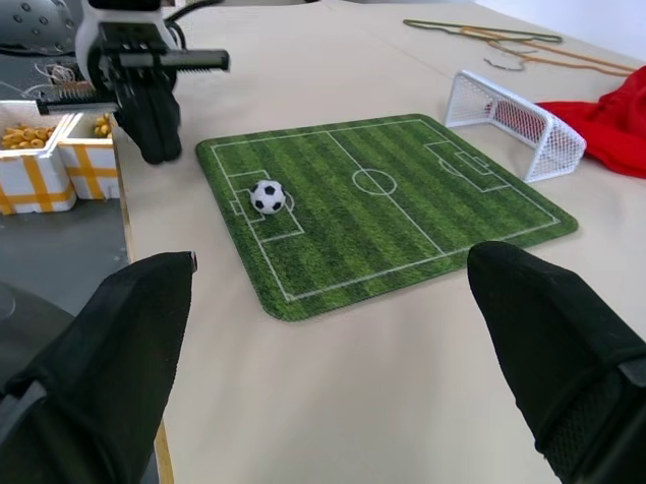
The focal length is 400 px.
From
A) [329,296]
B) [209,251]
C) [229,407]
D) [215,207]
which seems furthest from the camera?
[215,207]

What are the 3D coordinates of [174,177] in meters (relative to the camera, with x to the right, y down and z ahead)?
(-0.113, -0.050, 0.303)

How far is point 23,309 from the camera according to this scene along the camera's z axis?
1.195ft

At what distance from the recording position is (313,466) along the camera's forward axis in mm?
158

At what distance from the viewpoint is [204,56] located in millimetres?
276

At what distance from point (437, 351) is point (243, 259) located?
4.74 inches

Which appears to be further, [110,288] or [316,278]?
[316,278]

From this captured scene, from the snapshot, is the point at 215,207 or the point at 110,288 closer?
the point at 110,288

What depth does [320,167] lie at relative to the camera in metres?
0.327

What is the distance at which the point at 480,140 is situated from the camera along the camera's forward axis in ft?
1.292

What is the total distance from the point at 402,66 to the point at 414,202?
0.330m

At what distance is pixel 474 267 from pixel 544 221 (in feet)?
0.776

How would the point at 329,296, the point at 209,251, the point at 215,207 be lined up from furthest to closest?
1. the point at 215,207
2. the point at 209,251
3. the point at 329,296

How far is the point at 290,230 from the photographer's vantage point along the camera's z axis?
264mm

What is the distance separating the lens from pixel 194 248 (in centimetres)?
24.6

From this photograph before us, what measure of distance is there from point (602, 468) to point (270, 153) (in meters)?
0.310

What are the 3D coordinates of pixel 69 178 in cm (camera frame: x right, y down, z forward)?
(-83.7, -21.1, 130.2)

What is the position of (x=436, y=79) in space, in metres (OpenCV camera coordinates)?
(0.148, -0.212, 0.520)

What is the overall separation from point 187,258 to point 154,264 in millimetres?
12

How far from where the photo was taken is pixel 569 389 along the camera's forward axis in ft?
0.217

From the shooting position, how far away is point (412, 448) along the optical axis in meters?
0.166

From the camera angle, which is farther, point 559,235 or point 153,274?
point 559,235

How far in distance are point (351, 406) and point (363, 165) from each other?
0.687ft
